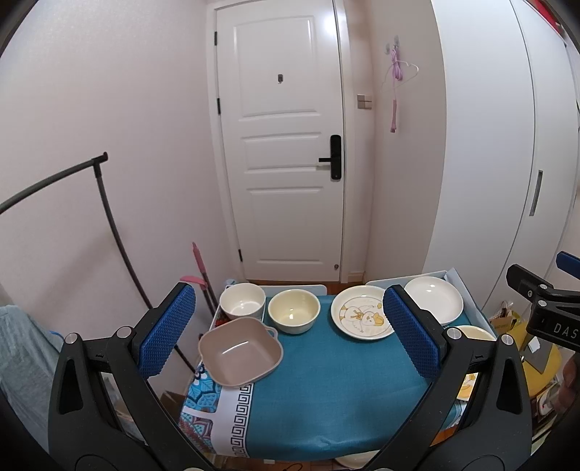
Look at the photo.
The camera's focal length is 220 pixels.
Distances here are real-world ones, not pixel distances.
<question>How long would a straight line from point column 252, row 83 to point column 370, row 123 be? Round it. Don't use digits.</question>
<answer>sixty-four centimetres</answer>
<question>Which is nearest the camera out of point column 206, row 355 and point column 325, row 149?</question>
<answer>point column 206, row 355</answer>
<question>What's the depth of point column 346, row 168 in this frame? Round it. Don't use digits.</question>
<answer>one hundred fourteen centimetres</answer>
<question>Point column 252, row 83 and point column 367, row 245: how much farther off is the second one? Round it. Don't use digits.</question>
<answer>forty-two centimetres</answer>
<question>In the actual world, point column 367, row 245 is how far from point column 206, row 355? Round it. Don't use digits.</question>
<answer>one hundred twenty centimetres</answer>
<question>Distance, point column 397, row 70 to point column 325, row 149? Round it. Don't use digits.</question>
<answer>fifty-seven centimetres</answer>
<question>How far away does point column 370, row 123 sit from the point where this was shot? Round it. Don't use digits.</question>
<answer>one hundred one centimetres</answer>
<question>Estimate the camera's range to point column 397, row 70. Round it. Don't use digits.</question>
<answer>fifty-nine centimetres</answer>
